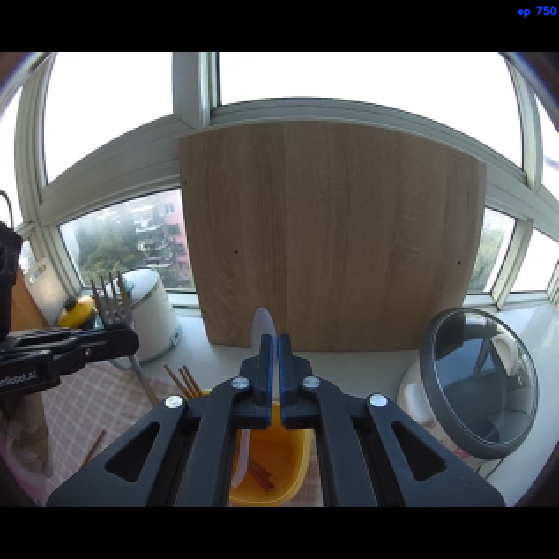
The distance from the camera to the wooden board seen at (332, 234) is 30.9 cm.
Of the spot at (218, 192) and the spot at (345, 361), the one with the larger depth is the spot at (345, 361).
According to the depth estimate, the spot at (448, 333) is 24.3 cm from the camera.
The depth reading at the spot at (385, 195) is 26.9 cm.
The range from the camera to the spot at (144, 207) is 42.9 cm.
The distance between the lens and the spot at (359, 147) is 24.4 cm.
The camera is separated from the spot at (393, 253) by 30.6 cm.
